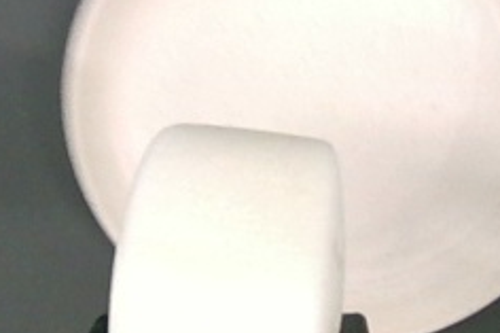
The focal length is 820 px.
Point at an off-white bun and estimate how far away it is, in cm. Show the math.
Pixel: (229, 300)
Endpoints: (110, 289), (342, 313)
Apparent span = √((342 - 110)² + (313 - 289)²) = 233 px
Actual span ≈ 3.8 cm
Distance = focal length · actual span / apparent span = 820 · 3.8 / 233 = 13.4 cm
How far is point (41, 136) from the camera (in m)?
0.34
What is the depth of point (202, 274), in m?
0.13
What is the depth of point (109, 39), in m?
0.31
